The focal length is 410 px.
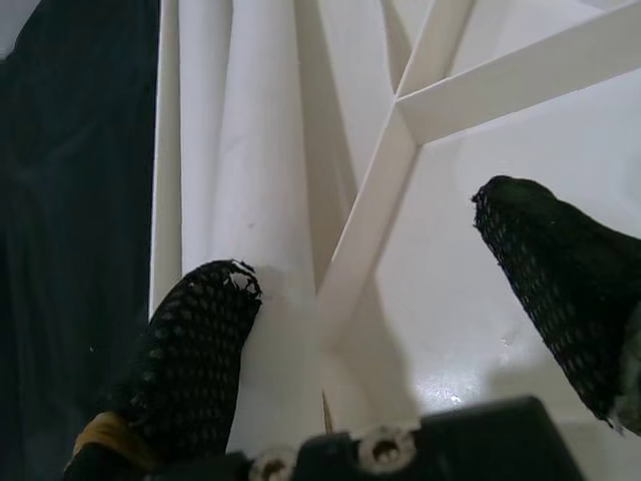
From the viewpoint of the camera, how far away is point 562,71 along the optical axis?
0.13 metres

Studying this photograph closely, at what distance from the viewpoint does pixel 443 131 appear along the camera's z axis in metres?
0.16

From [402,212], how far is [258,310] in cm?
8.5

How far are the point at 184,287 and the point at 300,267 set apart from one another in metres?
0.04

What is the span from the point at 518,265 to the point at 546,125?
8.4 centimetres

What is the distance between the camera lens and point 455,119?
0.508ft

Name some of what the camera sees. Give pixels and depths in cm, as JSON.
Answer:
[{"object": "loose leg", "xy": [261, 200], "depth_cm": 13.3}]

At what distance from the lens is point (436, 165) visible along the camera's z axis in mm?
162

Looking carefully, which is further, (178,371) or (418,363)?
(418,363)

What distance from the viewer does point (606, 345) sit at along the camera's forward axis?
0.201ft

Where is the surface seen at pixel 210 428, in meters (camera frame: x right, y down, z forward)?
(-0.020, 0.035, 0.073)

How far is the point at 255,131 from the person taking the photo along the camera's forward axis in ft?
0.48

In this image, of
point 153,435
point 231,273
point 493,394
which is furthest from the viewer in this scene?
point 493,394

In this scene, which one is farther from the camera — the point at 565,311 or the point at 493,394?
the point at 493,394

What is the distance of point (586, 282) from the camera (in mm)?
64

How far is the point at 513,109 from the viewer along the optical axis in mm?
147

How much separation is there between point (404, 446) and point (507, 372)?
10.8cm

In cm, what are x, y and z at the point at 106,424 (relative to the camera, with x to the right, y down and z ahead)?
(-3.2, 2.8, 6.0)
